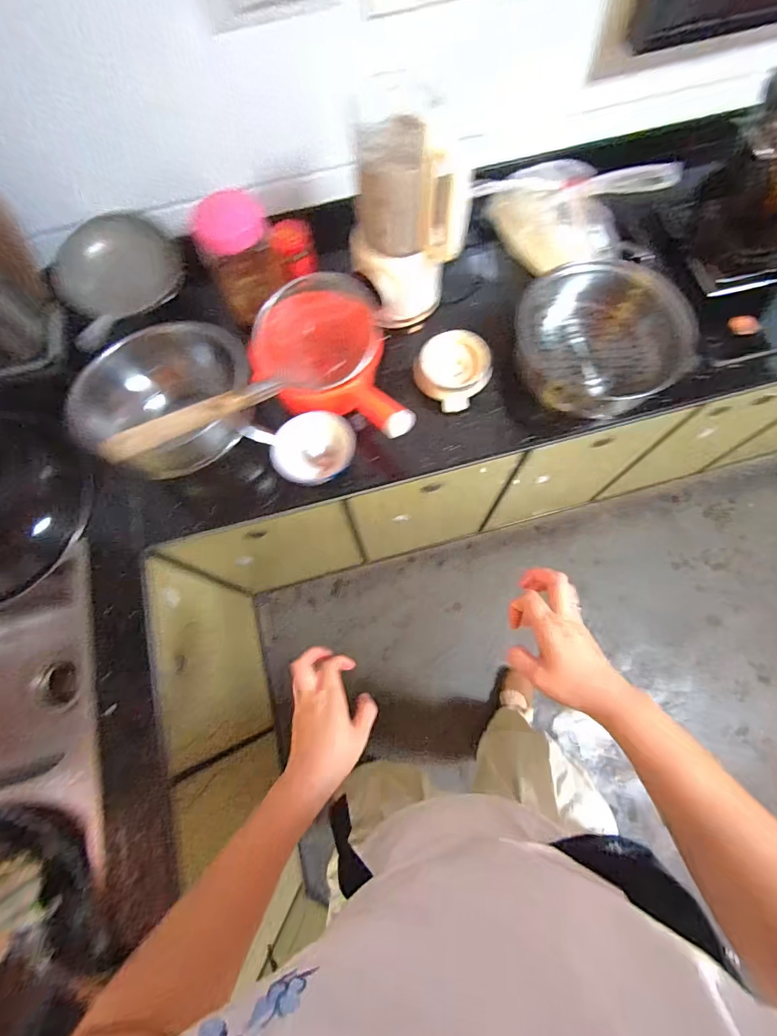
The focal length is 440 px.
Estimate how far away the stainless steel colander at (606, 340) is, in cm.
75.3
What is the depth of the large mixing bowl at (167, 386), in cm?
70.1
